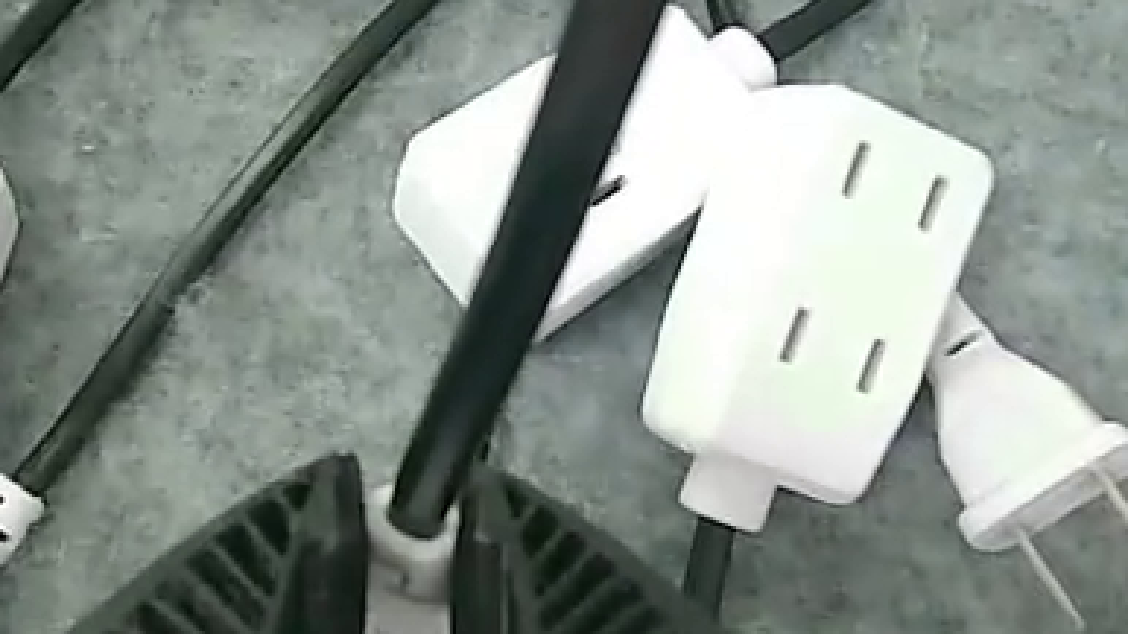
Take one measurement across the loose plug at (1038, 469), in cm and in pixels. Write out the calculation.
Actual size ≈ 2.3 cm
Opposite edges: (979, 547), (1088, 406)
Apparent size = sqrt((1088 - 979)^2 + (547 - 406)^2) = 178 px
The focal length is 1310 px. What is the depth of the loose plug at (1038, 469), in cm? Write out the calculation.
Distance from the camera = focal length * actual size / apparent size = 1310 * 2.3 / 178 = 16.9 cm
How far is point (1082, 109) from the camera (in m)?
0.203
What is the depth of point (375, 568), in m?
0.132
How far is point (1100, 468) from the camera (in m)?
0.166
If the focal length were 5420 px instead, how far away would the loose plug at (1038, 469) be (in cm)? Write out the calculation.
Distance from the camera = focal length * actual size / apparent size = 5420 * 2.3 / 178 = 70.0 cm
